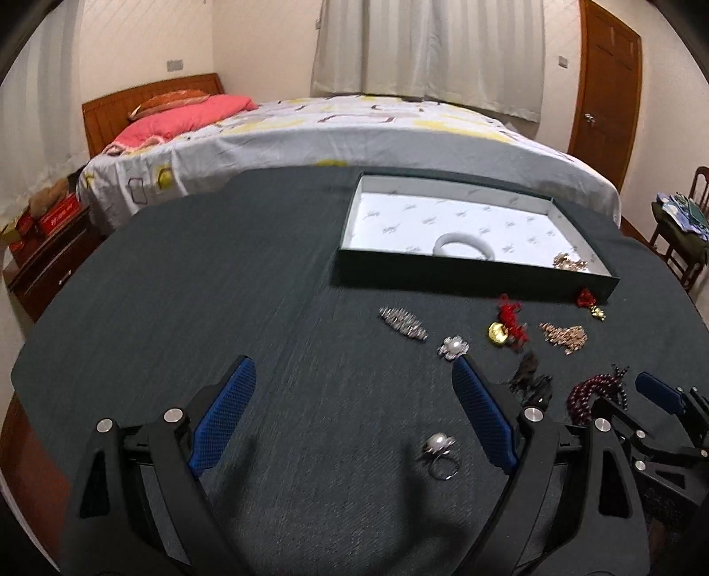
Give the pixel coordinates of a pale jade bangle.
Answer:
(465, 239)

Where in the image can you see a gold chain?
(570, 262)

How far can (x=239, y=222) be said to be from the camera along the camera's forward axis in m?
0.34

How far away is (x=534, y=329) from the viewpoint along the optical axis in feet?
0.67

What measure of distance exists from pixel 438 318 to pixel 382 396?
0.08m

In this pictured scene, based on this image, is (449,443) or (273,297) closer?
(449,443)

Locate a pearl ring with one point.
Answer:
(439, 448)

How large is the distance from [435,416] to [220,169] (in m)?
0.75

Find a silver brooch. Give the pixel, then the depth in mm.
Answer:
(403,322), 207 mm

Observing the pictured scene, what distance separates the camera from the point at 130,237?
336mm

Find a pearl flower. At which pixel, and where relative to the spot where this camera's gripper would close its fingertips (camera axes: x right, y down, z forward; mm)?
[453, 347], offset (73, 10, 58)

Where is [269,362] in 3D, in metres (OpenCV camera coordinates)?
(-0.062, 0.055, 0.186)

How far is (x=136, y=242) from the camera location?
322mm

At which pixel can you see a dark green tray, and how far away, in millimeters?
[470,277], 230 millimeters

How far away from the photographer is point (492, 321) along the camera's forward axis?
0.21 metres

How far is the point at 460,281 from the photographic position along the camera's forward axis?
235 millimetres

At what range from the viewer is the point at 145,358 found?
0.18 meters

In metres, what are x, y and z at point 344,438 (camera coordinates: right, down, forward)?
(-0.007, 0.091, 0.147)

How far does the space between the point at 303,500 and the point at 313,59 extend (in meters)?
2.23

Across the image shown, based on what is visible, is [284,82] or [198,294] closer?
[198,294]

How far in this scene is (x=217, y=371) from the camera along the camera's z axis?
0.18 metres

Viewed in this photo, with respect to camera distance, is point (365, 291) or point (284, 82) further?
point (284, 82)

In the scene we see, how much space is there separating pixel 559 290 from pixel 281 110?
1319 millimetres
